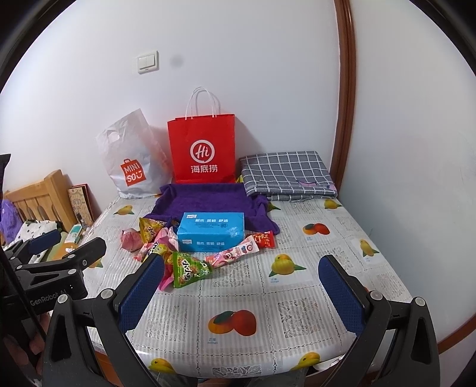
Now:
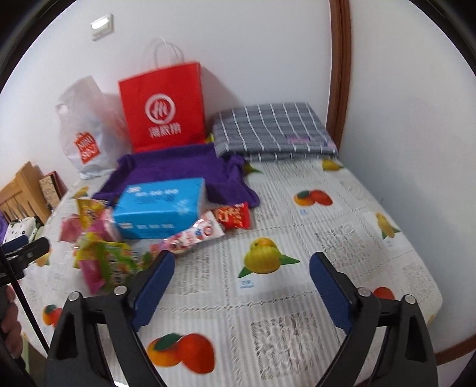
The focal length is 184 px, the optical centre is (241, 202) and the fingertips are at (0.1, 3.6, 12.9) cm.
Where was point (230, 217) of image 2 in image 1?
[262, 239]
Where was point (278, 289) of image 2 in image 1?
[293, 283]
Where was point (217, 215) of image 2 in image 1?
[254, 238]
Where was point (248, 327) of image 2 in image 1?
[276, 305]
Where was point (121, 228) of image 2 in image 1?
[182, 243]
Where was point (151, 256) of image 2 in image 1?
[209, 263]
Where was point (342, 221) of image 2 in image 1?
[335, 245]
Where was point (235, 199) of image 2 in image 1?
[264, 228]
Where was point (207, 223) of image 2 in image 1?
[249, 243]
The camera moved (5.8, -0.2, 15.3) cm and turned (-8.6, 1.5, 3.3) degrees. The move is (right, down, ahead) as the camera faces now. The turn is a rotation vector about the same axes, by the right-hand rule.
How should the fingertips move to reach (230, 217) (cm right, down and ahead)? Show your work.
Match in image 1: (262, 239)
Lens distortion: small
Corrected for the turn = (262, 239) rotated by (8.6, -1.5, -3.3) degrees = (258, 210)
Parallax in x = 258 - 230 = 28 px
Pixels from centre = 258 - 241 = 17 px
Depth = (focal length × move right - pixels from centre × move ahead) / parallax = (184 × 5.8 - 17 × 15.3) / 28 = (1067.2 - 260.1) / 28 = 807.1 / 28 = 28.8 cm
Right of the camera = (x - centre x) × depth / focal length = (230 - 241) × 28.8 / 184 = -1.7 cm
Down from the camera = (y - centre y) × depth / focal length = (217 - 202) × 28.8 / 184 = 2.3 cm
From the fingertips = (right, down, depth) - fingertips = (-1.7, 2.3, 28.8) - (0.1, 3.6, 12.9) = (-1.8, -1.3, 15.9) cm
Between the fingers? no
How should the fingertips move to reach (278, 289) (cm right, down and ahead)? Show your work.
Match in image 1: (293, 283)
Lens distortion: too large to triangulate
Estimated depth ≈ 21.1 cm
Right of the camera ≈ 4.6 cm
Down from the camera ≈ 10.9 cm
From the fingertips = (right, down, depth) - fingertips = (4.6, 10.9, 21.1) - (0.1, 3.6, 12.9) = (4.5, 7.3, 8.2) cm
Between the fingers? no
